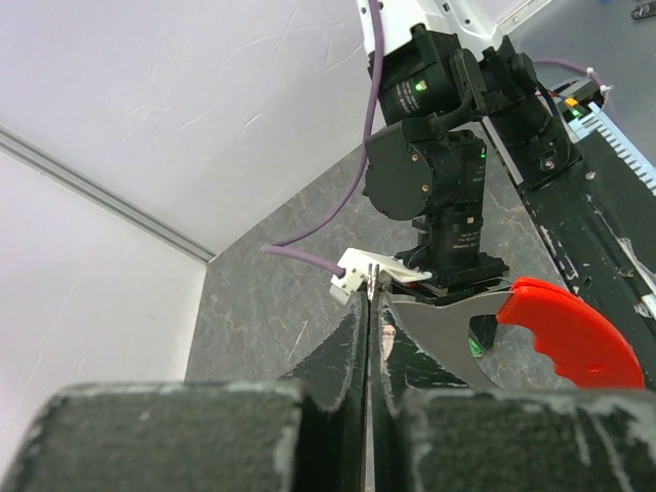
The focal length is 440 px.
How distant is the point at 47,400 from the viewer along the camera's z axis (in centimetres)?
73.9

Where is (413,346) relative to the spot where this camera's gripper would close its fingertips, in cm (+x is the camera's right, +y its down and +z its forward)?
(0.5, 0.3, -5.1)

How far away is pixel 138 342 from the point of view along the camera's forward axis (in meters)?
0.90

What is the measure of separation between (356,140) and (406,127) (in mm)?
641

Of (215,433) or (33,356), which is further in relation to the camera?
(33,356)

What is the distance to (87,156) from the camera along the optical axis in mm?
943

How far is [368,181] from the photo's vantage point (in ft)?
1.07

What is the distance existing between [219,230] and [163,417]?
1090 millimetres

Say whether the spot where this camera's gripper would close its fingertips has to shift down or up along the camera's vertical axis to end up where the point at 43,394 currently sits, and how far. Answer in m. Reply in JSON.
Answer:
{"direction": "down", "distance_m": 0.213}

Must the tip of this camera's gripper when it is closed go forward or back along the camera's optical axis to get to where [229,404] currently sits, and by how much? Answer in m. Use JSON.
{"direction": "back", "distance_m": 0.114}

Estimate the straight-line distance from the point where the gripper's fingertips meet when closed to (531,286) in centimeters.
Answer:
6.5

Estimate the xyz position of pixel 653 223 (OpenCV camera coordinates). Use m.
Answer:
(0.314, -0.022, 0.393)

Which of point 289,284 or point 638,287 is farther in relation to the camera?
point 289,284

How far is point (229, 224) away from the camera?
1.08 metres

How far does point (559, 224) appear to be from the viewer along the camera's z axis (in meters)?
0.47

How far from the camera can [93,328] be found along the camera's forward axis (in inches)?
33.50

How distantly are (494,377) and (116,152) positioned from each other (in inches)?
33.07

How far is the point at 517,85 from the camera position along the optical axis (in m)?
0.47

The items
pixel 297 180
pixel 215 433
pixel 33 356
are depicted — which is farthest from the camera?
pixel 297 180

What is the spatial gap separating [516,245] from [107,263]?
0.80 metres

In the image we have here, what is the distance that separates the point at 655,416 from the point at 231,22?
33.48 inches

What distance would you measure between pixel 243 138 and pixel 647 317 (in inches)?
30.35

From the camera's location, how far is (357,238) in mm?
727

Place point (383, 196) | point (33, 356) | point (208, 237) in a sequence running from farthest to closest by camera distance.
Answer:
point (208, 237) → point (33, 356) → point (383, 196)

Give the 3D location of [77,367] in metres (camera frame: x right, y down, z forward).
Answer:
(-0.422, 0.206, 0.796)

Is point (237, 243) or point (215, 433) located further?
point (237, 243)

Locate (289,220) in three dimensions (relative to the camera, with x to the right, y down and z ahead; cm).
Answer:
(-7.6, -5.2, 92.6)
